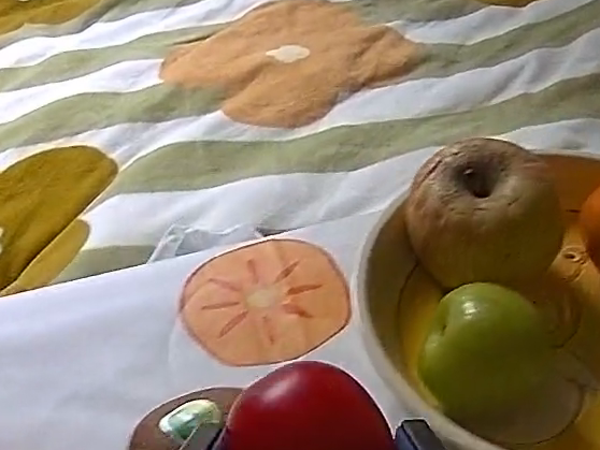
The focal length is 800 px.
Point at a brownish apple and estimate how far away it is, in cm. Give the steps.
Location: (484, 212)
Edges: (401, 213), (564, 216)
Apparent span = sqrt((564 - 401)^2 + (216 - 213)^2) = 163 px
Real span ≈ 7.3 cm
Distance = focal length * real span / apparent span = 800 * 7.3 / 163 = 35.8 cm
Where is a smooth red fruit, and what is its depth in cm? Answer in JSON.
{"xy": [310, 446], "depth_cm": 13.7}
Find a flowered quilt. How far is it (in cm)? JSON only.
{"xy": [113, 75], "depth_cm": 91.3}
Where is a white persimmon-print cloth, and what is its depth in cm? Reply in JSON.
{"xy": [70, 376], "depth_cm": 36.4}
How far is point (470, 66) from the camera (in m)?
0.885
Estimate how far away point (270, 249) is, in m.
0.418
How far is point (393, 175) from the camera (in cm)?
75.3
